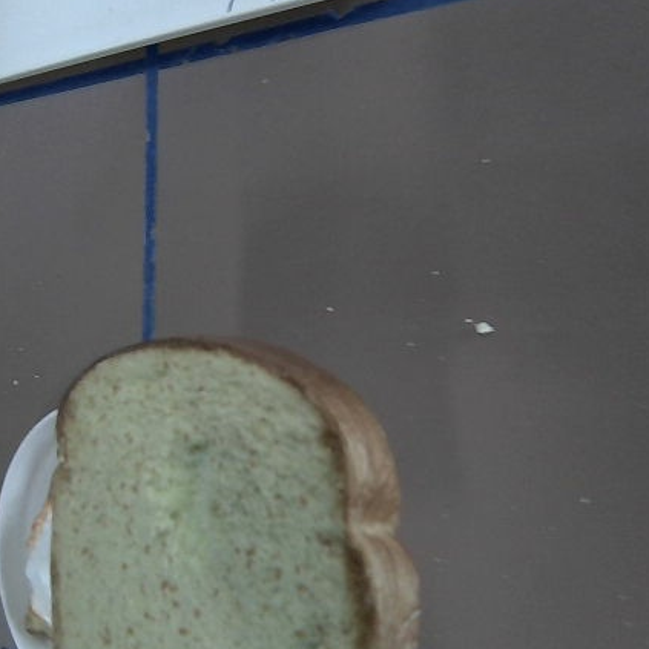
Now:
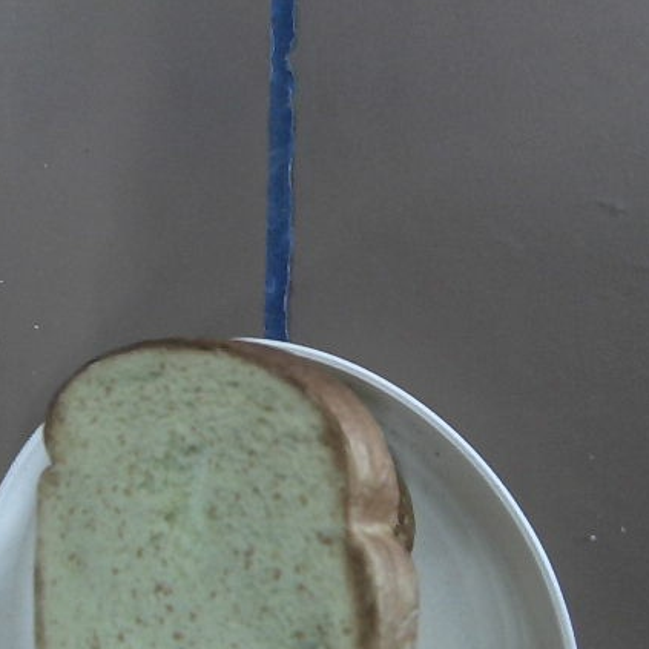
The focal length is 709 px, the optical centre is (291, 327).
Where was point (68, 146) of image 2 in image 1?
[48, 272]
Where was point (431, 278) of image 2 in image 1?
hidden
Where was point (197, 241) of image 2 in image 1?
[108, 334]
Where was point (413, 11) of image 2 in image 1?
[209, 209]
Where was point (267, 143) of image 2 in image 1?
[141, 280]
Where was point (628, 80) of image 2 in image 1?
[307, 261]
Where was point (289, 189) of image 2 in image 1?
[151, 308]
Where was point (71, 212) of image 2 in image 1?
[50, 310]
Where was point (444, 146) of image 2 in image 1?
[222, 290]
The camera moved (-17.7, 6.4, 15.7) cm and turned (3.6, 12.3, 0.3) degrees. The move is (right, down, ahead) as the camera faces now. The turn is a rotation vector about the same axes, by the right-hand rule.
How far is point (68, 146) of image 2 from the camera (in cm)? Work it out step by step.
In image 1: (48, 272)
Lens distortion: small
Corrected for the turn = (48, 272) rotated by (-3.6, -12.3, -0.3) degrees = (-138, 315)
Shift in x = -138 - 68 = -206 px
Pixels from centre = -138 - 291 = -429 px
Depth = (focal length * move right - pixels from centre * move ahead) / shift = (709 * (-17.7) - (-429) * 15.7) / (-206) = (-12549.3 - (-6735.3)) / (-206) = -5814 / (-206) = 28.2 cm
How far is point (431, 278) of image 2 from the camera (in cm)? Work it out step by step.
In image 1: hidden, so can't triangulate
Depth ~ 23.4 cm
